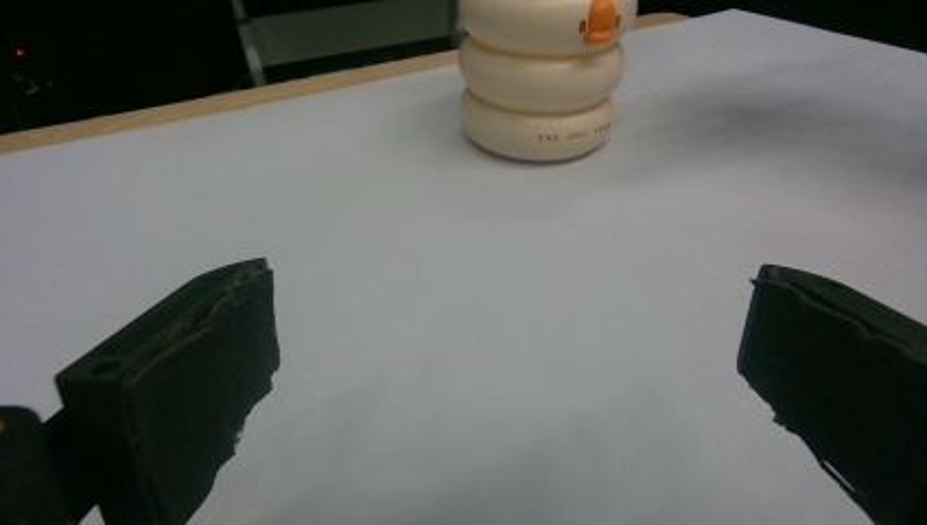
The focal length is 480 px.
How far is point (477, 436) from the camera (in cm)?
16.1
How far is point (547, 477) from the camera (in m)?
0.15
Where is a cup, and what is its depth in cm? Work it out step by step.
Location: (541, 82)
Endpoints: (464, 80), (619, 80)
Apparent size = 619 − 464 = 155 px
Actual size ≈ 9.2 cm
Depth = focal length × actual size / apparent size = 480 × 9.2 / 155 = 28.5 cm
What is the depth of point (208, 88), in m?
1.55
